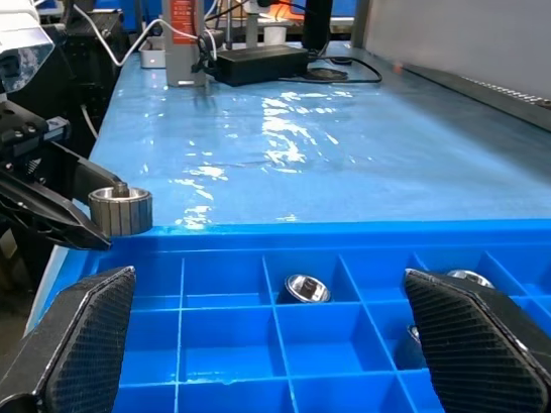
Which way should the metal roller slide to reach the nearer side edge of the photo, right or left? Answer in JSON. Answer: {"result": "left"}
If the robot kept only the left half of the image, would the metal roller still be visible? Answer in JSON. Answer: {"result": "yes"}
